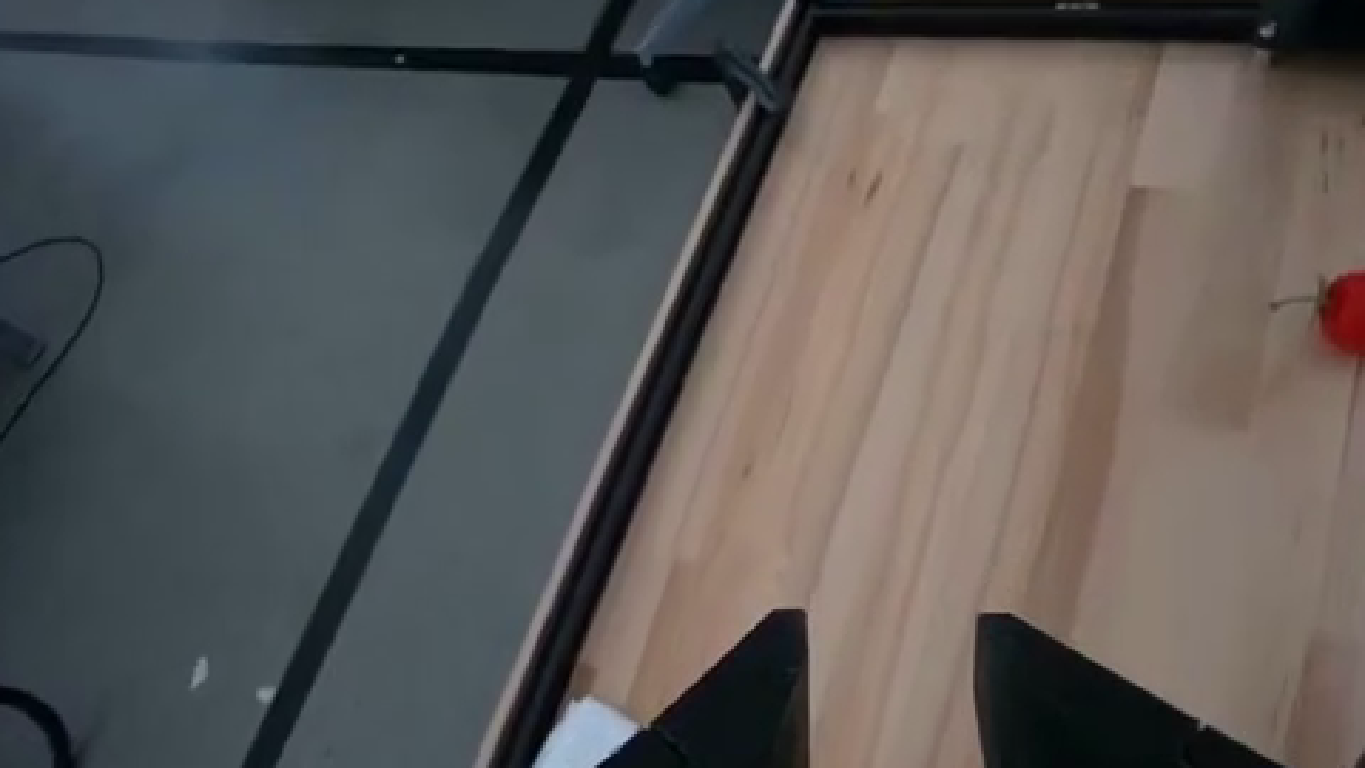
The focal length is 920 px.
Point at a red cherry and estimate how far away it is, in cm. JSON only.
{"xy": [1360, 302], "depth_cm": 48.0}
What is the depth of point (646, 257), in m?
1.78
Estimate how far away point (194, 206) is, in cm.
222.1
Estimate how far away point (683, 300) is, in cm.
62.3
